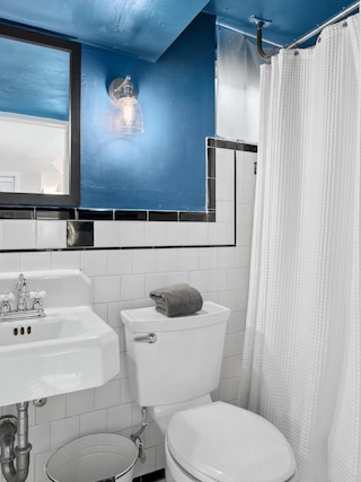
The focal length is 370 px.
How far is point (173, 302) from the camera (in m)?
1.625
